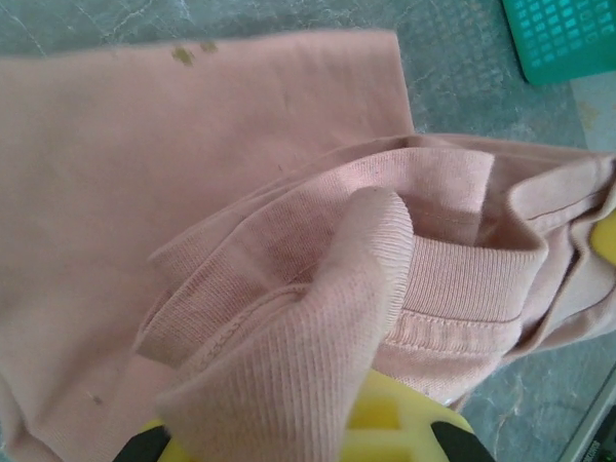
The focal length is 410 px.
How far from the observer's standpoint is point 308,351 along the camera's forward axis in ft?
0.201

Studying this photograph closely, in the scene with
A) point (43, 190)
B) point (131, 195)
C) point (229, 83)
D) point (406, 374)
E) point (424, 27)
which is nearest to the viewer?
point (406, 374)

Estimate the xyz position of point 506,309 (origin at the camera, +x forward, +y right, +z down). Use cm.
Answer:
(10.5, 5.1, 2.0)

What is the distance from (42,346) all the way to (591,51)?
485 mm

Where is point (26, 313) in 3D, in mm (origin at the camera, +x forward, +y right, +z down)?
(155, -111, 33)

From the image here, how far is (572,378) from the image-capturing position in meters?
0.429

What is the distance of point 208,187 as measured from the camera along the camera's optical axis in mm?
209

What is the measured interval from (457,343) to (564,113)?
1.731ft

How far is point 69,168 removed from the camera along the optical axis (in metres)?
0.172

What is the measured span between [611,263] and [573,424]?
13.36 inches

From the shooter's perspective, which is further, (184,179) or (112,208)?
(184,179)

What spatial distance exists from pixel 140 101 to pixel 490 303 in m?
0.177

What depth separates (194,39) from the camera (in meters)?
0.216

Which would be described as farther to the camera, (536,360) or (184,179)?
(536,360)

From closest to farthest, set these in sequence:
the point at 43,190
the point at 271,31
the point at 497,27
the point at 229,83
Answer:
1. the point at 43,190
2. the point at 229,83
3. the point at 271,31
4. the point at 497,27

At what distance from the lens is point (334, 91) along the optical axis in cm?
26.7

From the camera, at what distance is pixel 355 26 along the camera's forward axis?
29.6cm

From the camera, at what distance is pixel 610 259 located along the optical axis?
0.509 feet

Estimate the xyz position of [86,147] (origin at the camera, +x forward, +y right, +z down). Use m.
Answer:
(0.177, -0.099, -0.037)

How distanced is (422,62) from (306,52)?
0.430 ft

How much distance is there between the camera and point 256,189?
221 millimetres

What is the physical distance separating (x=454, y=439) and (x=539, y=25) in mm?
476
